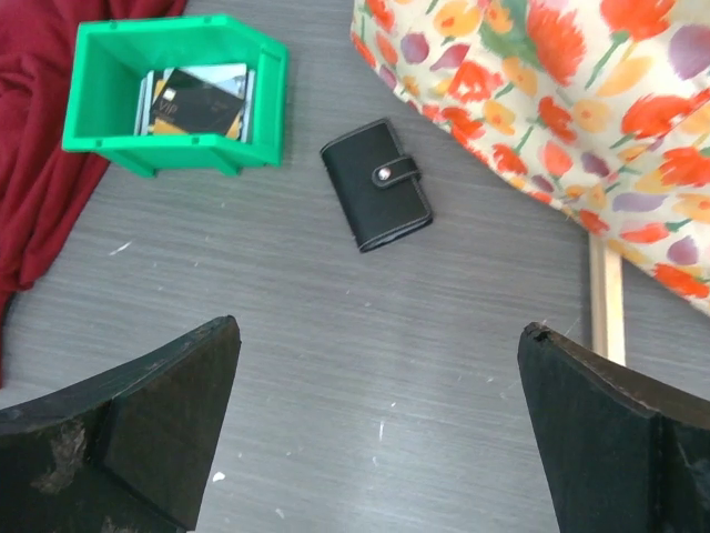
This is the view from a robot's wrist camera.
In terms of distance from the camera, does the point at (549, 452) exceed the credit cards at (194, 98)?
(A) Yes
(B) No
(B) No
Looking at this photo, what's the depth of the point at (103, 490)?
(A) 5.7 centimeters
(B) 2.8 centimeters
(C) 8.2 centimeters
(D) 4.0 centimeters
(C) 8.2 centimeters
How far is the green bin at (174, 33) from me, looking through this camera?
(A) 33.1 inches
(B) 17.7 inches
(B) 17.7 inches
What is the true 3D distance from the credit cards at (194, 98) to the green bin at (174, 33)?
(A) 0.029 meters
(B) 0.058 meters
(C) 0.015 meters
(B) 0.058 meters
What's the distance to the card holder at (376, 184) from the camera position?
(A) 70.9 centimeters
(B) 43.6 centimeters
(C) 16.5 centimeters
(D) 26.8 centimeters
(B) 43.6 centimeters
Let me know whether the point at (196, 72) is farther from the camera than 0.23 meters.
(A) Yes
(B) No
(A) Yes
